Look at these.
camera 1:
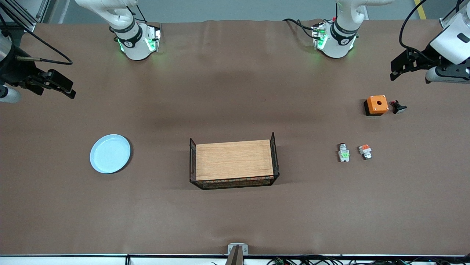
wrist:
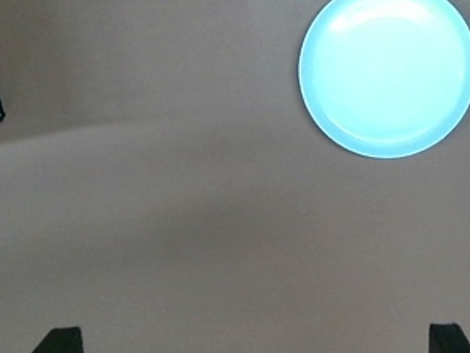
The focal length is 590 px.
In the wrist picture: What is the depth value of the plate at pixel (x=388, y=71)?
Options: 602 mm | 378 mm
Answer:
602 mm
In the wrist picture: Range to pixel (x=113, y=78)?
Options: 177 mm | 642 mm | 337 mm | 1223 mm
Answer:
642 mm
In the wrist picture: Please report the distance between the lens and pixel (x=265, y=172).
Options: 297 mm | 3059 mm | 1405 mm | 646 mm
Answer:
646 mm
